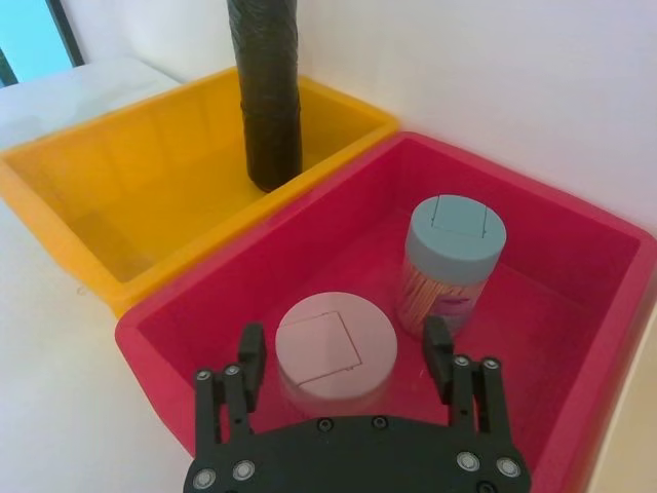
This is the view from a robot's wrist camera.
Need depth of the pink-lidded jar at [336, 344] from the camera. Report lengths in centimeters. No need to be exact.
16 centimeters
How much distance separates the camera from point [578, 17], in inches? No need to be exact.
8 inches
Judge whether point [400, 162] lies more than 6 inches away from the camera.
Yep
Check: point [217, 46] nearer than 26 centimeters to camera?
Nope
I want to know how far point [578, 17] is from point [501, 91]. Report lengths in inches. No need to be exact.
2 inches
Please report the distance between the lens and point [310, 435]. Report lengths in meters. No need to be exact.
0.11 meters
